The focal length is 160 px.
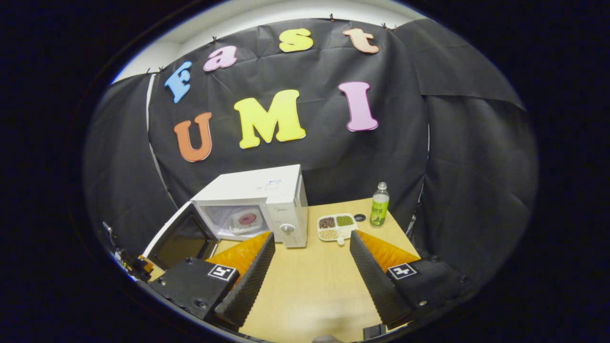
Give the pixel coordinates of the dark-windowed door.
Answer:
(178,238)

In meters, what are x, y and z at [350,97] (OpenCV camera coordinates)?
(0.228, -0.469, 0.693)

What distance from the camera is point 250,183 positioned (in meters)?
0.56

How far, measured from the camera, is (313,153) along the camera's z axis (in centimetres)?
81.4

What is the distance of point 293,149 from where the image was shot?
812 mm

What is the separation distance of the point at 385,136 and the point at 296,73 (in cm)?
64.1

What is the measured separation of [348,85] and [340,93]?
2.76 inches

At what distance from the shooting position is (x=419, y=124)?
0.69 m

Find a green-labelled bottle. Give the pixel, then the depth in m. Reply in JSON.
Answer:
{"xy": [378, 205], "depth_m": 0.488}

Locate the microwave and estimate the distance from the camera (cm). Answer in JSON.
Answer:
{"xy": [267, 190], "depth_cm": 47.8}

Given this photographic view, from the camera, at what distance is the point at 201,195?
1.637ft

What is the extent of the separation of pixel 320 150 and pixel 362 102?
1.268 ft

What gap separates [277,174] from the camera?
61.8 centimetres

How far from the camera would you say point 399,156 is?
0.78 metres

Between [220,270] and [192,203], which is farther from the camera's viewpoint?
[192,203]

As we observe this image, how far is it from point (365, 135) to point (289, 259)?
2.466 ft

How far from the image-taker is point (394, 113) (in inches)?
27.59

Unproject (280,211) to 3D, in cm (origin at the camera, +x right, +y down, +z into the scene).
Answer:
(-7.7, 11.9, 42.4)

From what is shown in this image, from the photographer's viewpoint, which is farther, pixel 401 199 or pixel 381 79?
pixel 401 199
